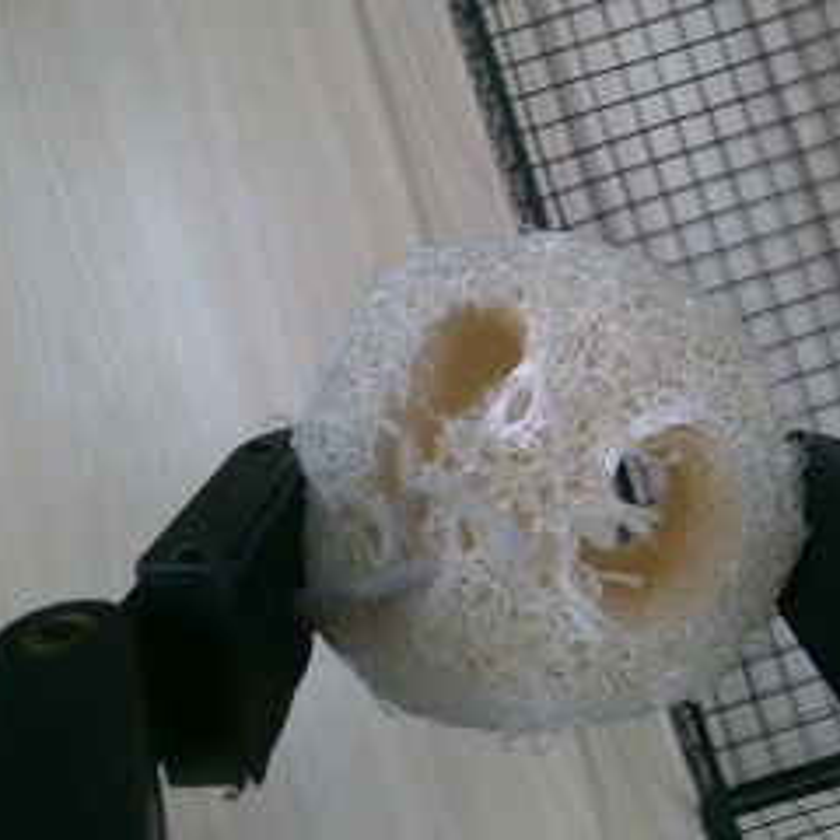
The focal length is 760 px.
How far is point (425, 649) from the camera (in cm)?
7.3
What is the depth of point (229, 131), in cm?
28.6
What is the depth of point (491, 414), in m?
0.075
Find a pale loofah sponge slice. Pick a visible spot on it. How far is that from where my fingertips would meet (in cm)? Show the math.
Where the fingertips would meet: at (534, 464), depth ~ 11.2 cm
Pale loofah sponge slice: at (554, 533), depth ~ 7.3 cm
Forward = object depth - fingertip depth = 7.3 - 11.2 = -3.9 cm
Right of the fingertips ~ -0.1 cm
Down from the fingertips ~ 0.4 cm
Straight-line distance = sqrt(forward**2 + right**2 + down**2) = sqrt((-3.9)**2 + (-0.1)**2 + 0.4**2) = 3.9 cm
